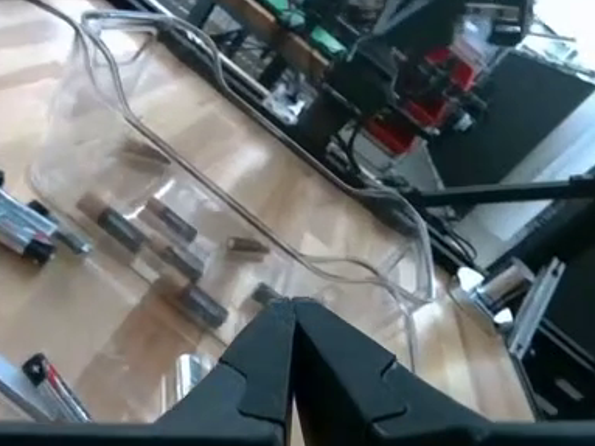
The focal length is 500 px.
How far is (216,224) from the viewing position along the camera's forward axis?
41.7 cm

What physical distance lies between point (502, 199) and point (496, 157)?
3.841 metres

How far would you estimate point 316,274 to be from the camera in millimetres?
468

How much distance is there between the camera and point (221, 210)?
17.31 inches

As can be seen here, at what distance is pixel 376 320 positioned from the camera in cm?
47.6

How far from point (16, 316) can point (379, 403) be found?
221 millimetres

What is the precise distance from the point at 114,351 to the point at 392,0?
15.90 inches

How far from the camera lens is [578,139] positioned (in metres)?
3.937

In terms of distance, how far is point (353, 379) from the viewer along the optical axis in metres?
0.069

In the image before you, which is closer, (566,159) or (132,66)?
(132,66)

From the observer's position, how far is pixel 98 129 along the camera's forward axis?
40.8 centimetres

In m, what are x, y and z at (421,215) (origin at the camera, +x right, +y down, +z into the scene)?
(0.183, -0.011, 0.770)

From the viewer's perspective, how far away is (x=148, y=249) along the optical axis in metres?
0.332

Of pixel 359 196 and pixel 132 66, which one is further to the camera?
pixel 359 196

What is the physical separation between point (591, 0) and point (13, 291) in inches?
179.91

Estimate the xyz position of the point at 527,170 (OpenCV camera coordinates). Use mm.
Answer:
(1798, -413, 4140)

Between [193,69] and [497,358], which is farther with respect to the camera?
[193,69]
